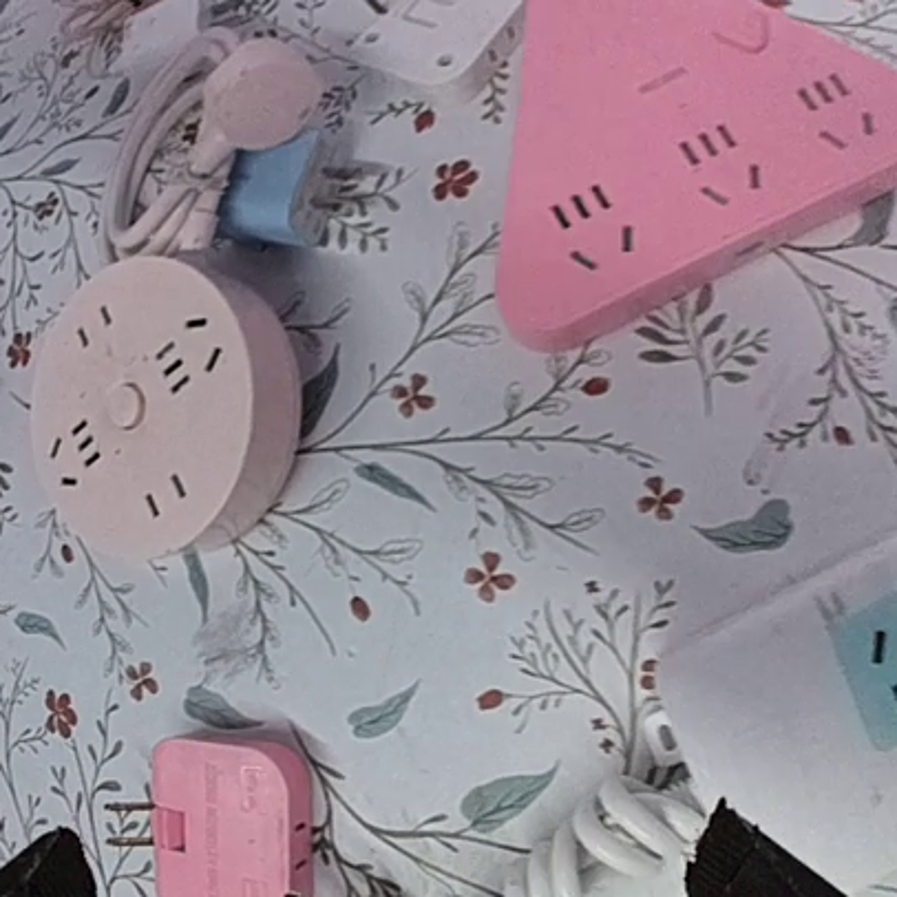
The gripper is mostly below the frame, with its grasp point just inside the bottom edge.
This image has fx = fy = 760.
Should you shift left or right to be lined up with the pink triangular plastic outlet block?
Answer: Right.
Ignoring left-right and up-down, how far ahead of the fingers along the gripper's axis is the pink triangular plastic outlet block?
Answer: 0.144 metres.
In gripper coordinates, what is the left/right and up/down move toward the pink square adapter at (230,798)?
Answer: 0.049 metres left / 0.094 metres down.
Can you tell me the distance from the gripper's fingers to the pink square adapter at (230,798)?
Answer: 0.143 metres.
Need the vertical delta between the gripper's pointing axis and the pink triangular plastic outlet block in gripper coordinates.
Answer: 0.101 metres up.
